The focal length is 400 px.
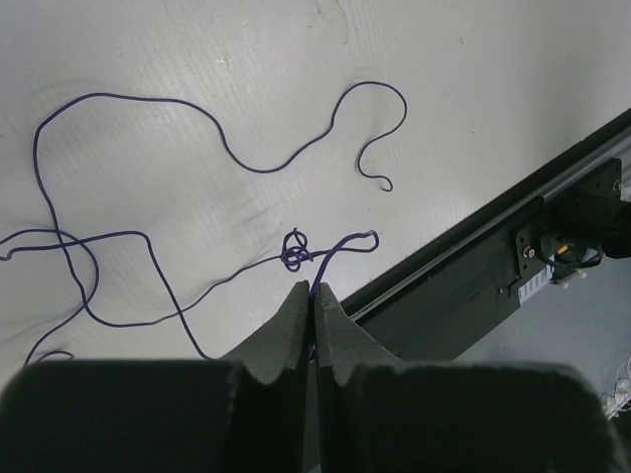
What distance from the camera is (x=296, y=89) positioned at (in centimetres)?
29.3

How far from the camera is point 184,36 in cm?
25.0

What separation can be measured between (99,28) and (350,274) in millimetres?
263

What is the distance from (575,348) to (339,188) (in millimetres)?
530

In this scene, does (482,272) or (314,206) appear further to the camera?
(482,272)

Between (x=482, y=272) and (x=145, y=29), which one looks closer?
(x=145, y=29)

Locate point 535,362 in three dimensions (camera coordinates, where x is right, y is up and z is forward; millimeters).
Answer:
(324, -186, 574)

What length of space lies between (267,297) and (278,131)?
0.445 ft

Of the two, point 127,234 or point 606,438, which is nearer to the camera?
point 606,438

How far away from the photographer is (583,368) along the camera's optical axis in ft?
2.14

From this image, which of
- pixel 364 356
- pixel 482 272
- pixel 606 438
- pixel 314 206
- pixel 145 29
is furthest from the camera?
pixel 482 272

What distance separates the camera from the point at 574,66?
42.3 cm

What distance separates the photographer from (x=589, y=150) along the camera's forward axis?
1.586 ft

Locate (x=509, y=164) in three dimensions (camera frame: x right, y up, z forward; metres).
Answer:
(0.209, 0.077, 0.424)

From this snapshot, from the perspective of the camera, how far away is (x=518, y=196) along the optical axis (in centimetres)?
44.8

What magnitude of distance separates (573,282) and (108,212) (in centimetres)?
58.7

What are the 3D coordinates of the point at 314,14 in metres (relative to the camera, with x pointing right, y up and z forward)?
(0.000, 0.158, 0.283)

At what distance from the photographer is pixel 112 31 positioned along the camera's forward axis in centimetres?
23.2

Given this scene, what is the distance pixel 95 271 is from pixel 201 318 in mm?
85

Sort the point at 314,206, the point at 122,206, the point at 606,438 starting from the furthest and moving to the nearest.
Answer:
the point at 314,206 > the point at 122,206 > the point at 606,438

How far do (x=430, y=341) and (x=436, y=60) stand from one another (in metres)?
0.29

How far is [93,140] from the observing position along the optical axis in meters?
0.24

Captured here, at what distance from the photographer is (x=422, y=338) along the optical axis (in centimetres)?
43.9
